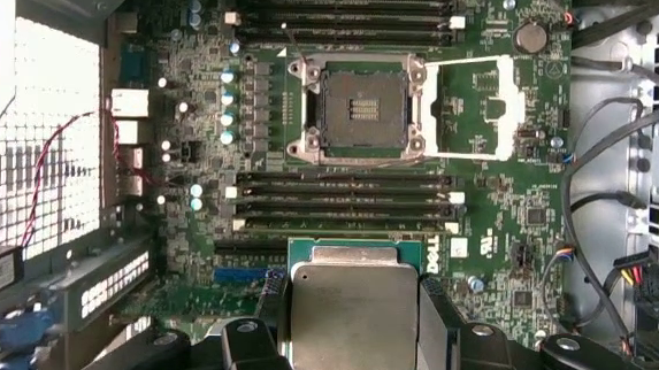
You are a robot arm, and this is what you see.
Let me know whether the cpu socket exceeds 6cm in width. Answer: Yes
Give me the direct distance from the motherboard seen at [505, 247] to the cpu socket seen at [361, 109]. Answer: Just about 14.0cm.
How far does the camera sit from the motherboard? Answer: 31.8cm from the camera.
